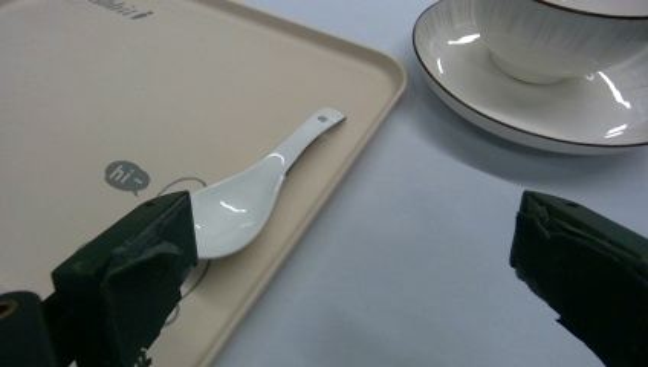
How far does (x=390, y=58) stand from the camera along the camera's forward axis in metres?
0.253

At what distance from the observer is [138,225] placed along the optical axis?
0.226 feet

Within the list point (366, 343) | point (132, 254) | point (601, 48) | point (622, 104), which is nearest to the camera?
point (132, 254)

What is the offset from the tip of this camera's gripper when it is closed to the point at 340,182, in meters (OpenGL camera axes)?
(0.001, 0.007, -0.088)

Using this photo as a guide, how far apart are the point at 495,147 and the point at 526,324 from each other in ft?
0.367

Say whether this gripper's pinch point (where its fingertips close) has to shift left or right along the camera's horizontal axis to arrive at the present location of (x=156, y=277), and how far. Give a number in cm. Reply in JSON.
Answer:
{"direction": "left", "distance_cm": 4.4}

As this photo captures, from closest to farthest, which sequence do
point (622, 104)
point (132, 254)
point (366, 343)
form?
point (132, 254) < point (366, 343) < point (622, 104)

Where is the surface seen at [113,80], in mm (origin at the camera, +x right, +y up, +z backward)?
(-161, 79, -253)

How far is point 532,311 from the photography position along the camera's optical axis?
0.159 m

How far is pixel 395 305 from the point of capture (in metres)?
0.159

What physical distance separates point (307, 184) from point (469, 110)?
0.345 ft

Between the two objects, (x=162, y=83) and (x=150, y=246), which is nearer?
(x=150, y=246)

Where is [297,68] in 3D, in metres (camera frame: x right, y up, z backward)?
(-0.021, 0.091, -0.262)

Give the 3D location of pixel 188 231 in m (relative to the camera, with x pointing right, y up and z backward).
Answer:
(-0.033, -0.012, -0.082)

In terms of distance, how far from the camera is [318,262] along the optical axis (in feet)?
0.563

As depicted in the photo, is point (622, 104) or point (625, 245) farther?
point (622, 104)

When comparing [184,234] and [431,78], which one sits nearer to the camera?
[184,234]

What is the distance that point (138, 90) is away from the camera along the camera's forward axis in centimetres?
24.5

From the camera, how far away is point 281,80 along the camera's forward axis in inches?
9.96

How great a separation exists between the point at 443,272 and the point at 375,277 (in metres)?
0.036

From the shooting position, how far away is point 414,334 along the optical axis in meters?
0.152

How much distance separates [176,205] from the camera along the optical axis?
7.9 cm

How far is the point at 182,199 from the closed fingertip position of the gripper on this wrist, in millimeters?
53

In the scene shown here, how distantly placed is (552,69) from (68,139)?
31.8 centimetres

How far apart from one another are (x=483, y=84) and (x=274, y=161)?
0.552 feet

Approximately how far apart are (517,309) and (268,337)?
119mm

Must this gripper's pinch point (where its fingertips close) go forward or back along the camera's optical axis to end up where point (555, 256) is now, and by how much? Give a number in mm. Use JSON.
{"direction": "back", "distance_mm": 38}
